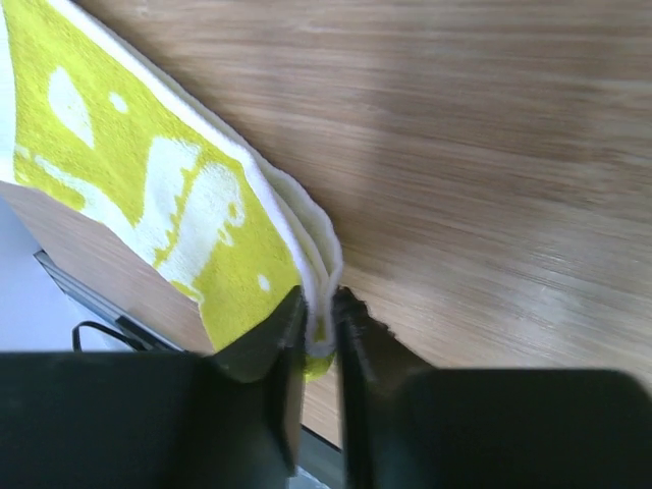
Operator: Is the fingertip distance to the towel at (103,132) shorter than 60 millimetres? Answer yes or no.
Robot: no
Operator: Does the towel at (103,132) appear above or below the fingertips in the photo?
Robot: above
